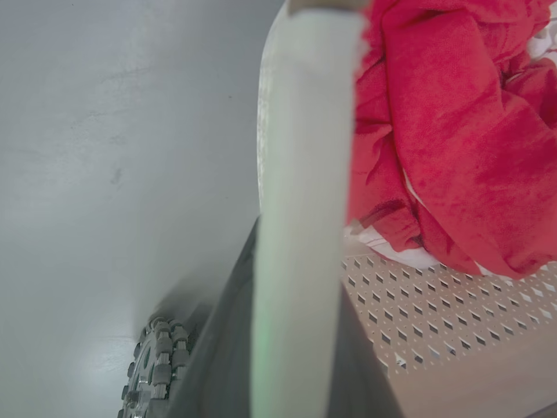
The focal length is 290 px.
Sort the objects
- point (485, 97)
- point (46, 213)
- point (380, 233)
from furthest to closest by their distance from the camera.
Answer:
point (46, 213) > point (380, 233) > point (485, 97)

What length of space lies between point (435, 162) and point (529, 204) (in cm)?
6.7

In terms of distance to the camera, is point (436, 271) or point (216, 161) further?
point (216, 161)

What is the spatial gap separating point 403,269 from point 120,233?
304 millimetres

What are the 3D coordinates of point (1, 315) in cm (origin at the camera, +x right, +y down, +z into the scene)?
(-36.0, 13.9, 36.8)

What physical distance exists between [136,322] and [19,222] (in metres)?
0.205

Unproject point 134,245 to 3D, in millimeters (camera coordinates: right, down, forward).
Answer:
(-172, 44, 348)

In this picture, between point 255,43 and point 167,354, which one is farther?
point 167,354

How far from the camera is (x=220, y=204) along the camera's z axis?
13.44 inches

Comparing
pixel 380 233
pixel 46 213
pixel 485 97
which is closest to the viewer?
pixel 485 97

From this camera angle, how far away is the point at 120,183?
30.1 centimetres

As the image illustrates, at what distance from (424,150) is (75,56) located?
0.290 m

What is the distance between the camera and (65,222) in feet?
1.027

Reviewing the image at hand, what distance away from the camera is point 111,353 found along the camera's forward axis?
1.478 ft

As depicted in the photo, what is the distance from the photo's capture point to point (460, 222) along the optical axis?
0.649 ft

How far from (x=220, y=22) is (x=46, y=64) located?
0.494 ft

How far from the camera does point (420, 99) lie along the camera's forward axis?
0.180 metres

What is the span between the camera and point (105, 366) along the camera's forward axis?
1.528ft

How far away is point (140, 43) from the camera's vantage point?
0.787ft

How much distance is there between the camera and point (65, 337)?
1.349 ft

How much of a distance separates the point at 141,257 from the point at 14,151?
0.167 meters

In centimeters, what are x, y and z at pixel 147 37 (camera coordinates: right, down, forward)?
(-11.2, -14.7, 23.9)

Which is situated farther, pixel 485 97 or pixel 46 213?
pixel 46 213
